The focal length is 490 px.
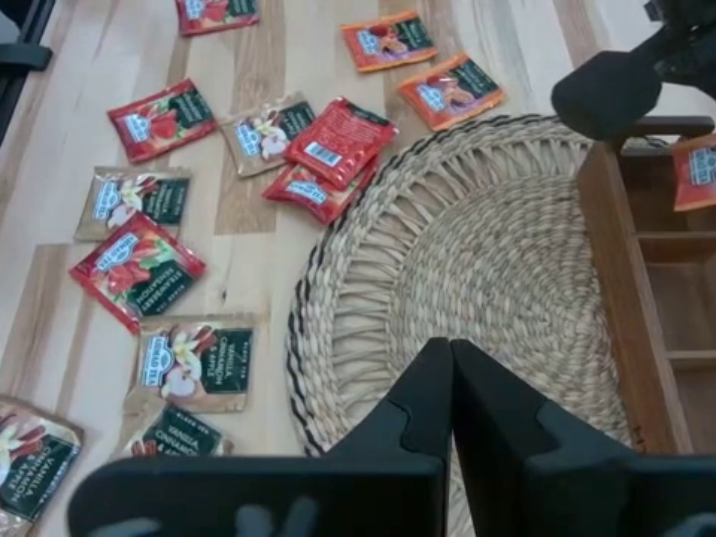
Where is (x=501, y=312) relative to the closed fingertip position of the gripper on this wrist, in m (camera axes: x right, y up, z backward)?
(0.078, -0.011, -0.216)

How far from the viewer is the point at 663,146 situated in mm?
330

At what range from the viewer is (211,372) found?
1.053 feet

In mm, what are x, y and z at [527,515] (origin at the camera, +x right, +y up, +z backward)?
(20, -30, -56)

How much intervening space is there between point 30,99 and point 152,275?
227 mm

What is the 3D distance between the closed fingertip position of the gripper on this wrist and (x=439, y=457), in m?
0.051

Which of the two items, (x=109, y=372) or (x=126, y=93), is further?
(x=126, y=93)

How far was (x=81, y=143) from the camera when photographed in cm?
42.0

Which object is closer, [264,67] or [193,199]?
[193,199]

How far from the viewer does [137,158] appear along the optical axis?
405 mm

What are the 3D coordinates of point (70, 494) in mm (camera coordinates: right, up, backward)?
(-167, -133, -297)

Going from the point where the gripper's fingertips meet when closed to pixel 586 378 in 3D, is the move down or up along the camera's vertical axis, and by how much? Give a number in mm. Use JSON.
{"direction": "down", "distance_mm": 51}

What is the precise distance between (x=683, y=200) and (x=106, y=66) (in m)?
0.485

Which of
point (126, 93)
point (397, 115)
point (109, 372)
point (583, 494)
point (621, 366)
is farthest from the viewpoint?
point (126, 93)

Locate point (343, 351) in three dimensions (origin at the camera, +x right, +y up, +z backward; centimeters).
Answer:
(-0.9, -5.4, -32.0)

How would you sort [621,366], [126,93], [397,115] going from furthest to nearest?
[126,93]
[397,115]
[621,366]

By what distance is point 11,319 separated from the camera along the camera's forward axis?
0.351 m

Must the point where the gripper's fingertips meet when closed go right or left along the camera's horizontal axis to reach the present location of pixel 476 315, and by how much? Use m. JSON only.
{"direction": "right", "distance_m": 0.060}

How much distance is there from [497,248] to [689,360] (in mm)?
142

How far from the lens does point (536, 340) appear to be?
312mm

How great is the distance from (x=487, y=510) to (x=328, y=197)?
0.310m

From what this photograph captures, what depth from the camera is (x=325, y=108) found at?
41.9cm

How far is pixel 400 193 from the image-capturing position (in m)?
0.373

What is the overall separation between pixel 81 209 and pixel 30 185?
0.052 m

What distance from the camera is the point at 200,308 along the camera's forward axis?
345mm

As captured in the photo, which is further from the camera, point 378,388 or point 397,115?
point 397,115

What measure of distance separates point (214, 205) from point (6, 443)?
19.9cm
